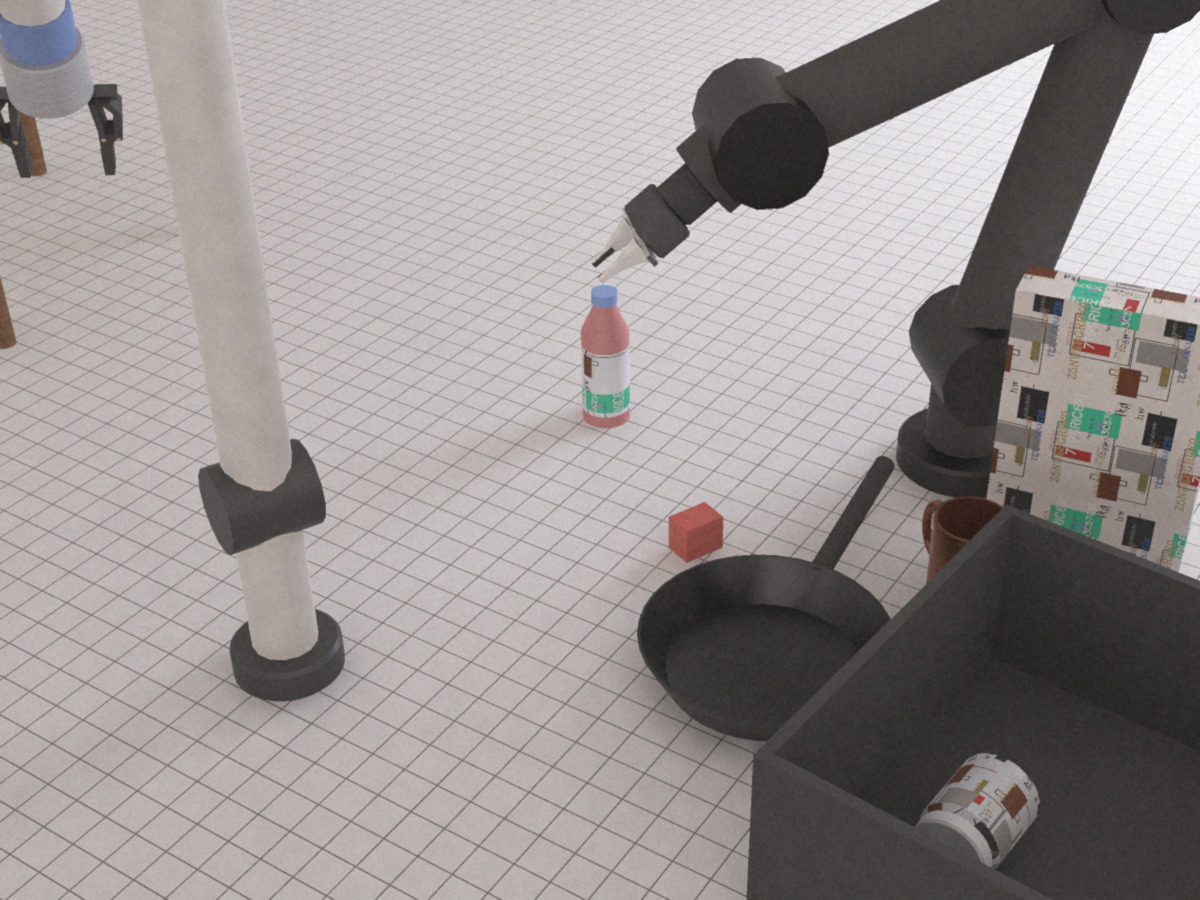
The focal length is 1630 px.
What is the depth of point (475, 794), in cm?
141.6
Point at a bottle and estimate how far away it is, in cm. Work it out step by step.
Location: (605, 361)
Edge pixels: (581, 357), (629, 355)
Size in pixels = sqrt((629 - 581)^2 + (357 - 355)^2) = 48 px
Actual size ≈ 5.4 cm
Distance = focal length * actual size / size in pixels = 1630 * 5.4 / 48 = 183.4 cm
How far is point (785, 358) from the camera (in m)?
2.017
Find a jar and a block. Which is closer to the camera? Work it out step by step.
Jar: pixel (983, 809), depth ≈ 129.4 cm
Block: pixel (695, 532), depth ≈ 166.4 cm
Compare the depths: 129.4 < 166.4
Closer: jar
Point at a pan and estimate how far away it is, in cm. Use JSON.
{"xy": [761, 628], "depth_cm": 158.6}
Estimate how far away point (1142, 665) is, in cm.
143.7
